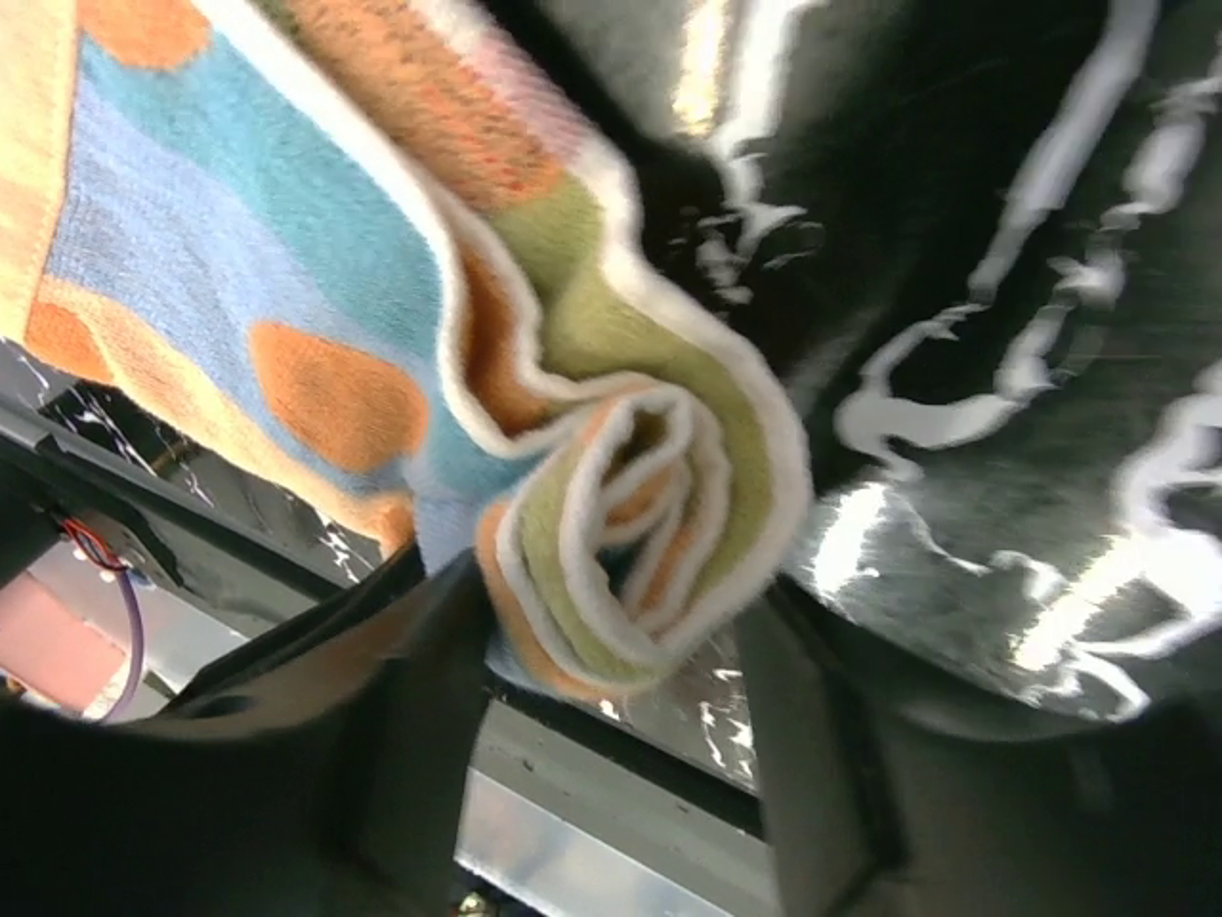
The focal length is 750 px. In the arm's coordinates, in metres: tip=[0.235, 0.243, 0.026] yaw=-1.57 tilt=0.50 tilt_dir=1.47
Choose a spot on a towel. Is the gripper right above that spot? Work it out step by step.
Towel: at (325, 228)
Where the gripper would land: (654, 496)
Offset right in the picture ~ -0.052 m
Offset up in the picture ~ 0.060 m
Picture right, in the arm's axes = (cos(yaw), sin(yaw)) = (cos(-1.57), sin(-1.57)) = (0.001, -1.000)
Picture up, in the arm's axes = (-sin(yaw), cos(yaw)) = (1.000, 0.001)
Move = offset right * picture right + offset up * picture up = -0.052 * (0.001, -1.000) + 0.060 * (1.000, 0.001) = (0.060, 0.052) m
Goal = tip + move = (0.235, 0.243) + (0.060, 0.052) = (0.295, 0.295) m
Distance to move = sqrt(0.060**2 + 0.052**2) = 0.079 m
Lined up (within 0.02 m)? 0.079 >= 0.02, so no
